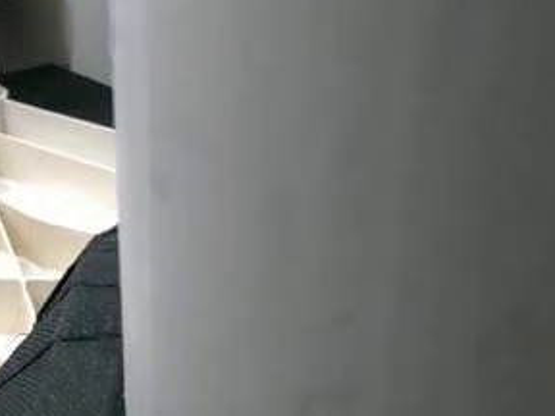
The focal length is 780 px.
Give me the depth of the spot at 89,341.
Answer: About 0.071m.
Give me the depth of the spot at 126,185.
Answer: About 0.062m.
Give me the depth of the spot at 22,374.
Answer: About 0.067m.
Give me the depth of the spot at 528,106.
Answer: About 0.053m.
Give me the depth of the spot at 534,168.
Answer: About 0.055m.
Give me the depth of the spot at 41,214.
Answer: About 0.445m.
